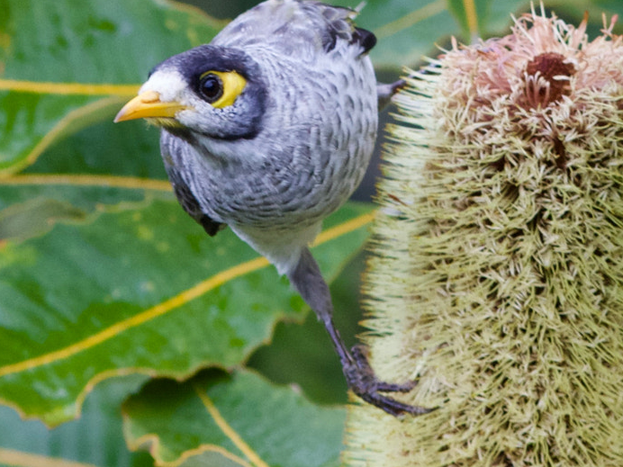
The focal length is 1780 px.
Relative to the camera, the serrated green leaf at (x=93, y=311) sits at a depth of 487 millimetres.
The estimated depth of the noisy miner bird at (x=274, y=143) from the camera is 437 millimetres.
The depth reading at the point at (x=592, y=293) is 396 millimetres.
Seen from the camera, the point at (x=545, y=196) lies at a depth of 394 millimetres.
